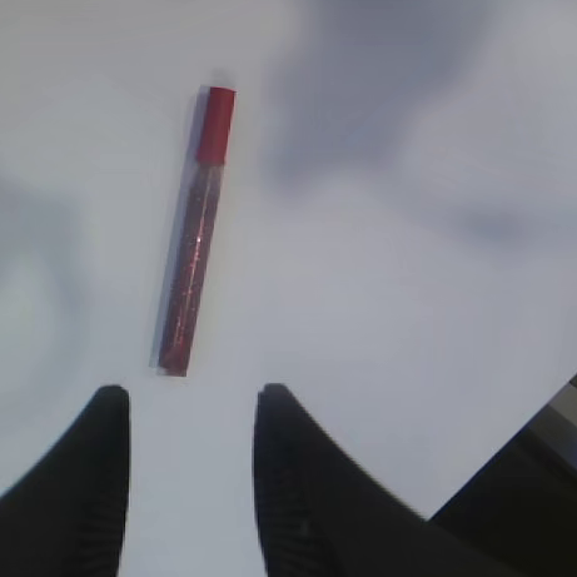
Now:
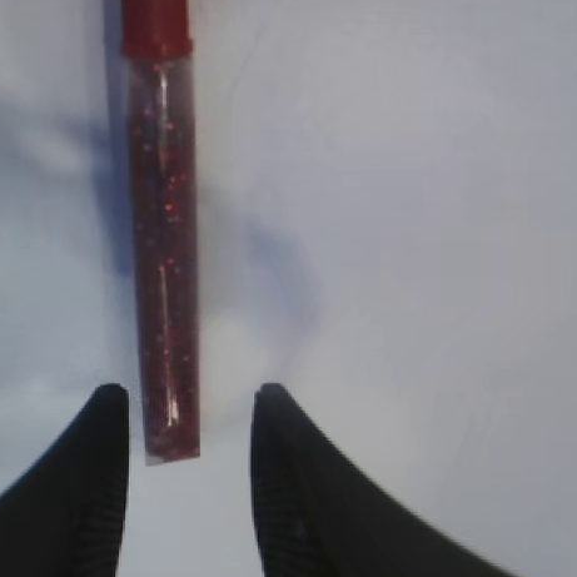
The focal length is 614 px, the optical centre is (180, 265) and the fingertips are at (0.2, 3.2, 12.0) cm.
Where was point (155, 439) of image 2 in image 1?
[166, 355]
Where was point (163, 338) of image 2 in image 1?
[186, 293]
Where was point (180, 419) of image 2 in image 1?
[182, 346]
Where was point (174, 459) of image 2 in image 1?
[172, 374]
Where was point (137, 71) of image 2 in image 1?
[199, 167]
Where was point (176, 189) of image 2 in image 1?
[206, 223]
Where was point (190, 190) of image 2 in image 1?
[211, 226]
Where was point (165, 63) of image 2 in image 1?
[213, 166]
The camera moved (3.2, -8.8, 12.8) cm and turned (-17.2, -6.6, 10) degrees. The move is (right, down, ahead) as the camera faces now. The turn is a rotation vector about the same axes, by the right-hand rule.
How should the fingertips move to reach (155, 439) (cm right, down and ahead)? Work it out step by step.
In image 1: (166, 355)
Lens distortion: small
Without the rotation = (166, 355) rotated by (17.2, 6.6, -10) degrees = (237, 165)
Disparity in y = 165 - 439 = -274 px
Pixels from centre = 165 - 265 = -100 px
Depth = (focal length * move down - pixels from centre * move ahead) / disparity = (614 * (-8.8) - (-100) * 12.8) / (-274) = (-5403.2 - (-1280)) / (-274) = -4123.2 / (-274) = 15.0 cm
Right of the camera = (x - centre x) * depth / focal length = (155 - 180) * 15.0 / 614 = -0.6 cm
Down from the camera = (y - centre y) * depth / focal length = (439 - 265) * 15.0 / 614 = 4.3 cm
From the fingertips = (right, down, depth) - fingertips = (-0.6, 4.3, 15.0) - (0.2, 3.2, 12.0) = (-0.8, 1.1, 3.0) cm
Between the fingers? no
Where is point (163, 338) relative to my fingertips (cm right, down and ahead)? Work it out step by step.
In image 1: (186, 293)
Lens distortion: small
Without the rotation = (186, 293) rotated by (17.2, 6.6, -10) degrees = (247, 97)
Disparity in y = 97 - 338 = -241 px
Pixels from centre = 97 - 265 = -168 px
Depth = (focal length * move down - pixels from centre * move ahead) / disparity = (614 * (-8.8) - (-168) * 12.8) / (-241) = (-5403.2 - (-2150.4)) / (-241) = -3252.8 / (-241) = 13.5 cm
Right of the camera = (x - centre x) * depth / focal length = (163 - 180) * 13.5 / 614 = -0.4 cm
Down from the camera = (y - centre y) * depth / focal length = (338 - 265) * 13.5 / 614 = 1.6 cm
From the fingertips = (right, down, depth) - fingertips = (-0.4, 1.6, 13.5) - (0.2, 3.2, 12.0) = (-0.6, -1.6, 1.5) cm
Between the fingers? no
